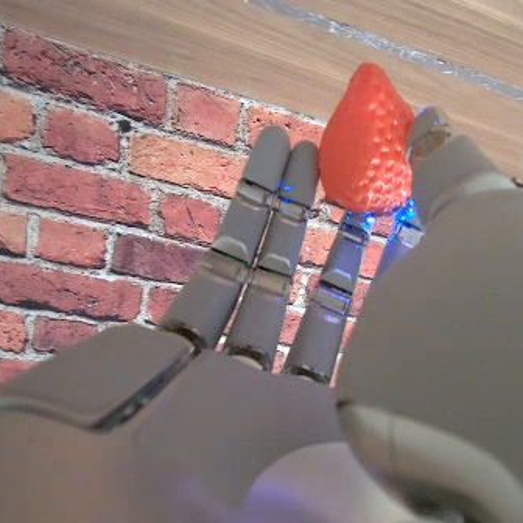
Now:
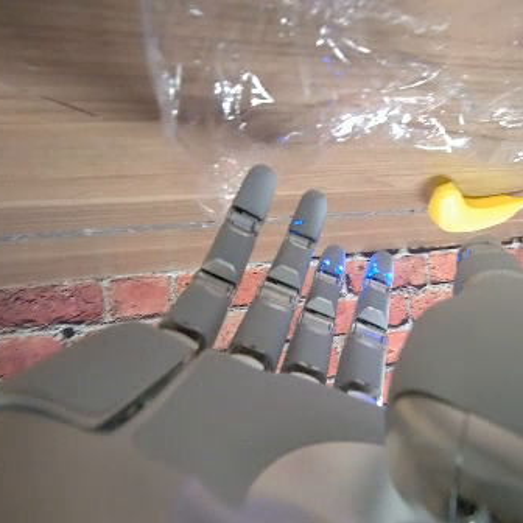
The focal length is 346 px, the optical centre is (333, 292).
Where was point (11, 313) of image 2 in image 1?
[68, 79]
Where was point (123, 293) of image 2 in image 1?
[189, 103]
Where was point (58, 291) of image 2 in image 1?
[121, 73]
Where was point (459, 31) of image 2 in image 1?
out of view
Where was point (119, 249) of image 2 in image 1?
[213, 32]
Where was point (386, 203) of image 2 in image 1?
out of view
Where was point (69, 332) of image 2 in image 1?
[125, 126]
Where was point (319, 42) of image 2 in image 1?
out of view
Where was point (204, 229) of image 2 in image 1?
[329, 37]
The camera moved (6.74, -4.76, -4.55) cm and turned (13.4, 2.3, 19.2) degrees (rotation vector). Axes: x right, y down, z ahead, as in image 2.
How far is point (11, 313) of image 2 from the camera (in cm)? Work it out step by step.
Match in image 1: (68, 79)
Lens distortion: small, but non-square pixels can throw off triangulation
Estimated depth ≈ 50.7 cm
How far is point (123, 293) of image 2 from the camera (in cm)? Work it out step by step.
Match in image 1: (189, 103)
Lens distortion: small, but non-square pixels can throw off triangulation
Estimated depth ≈ 55.1 cm
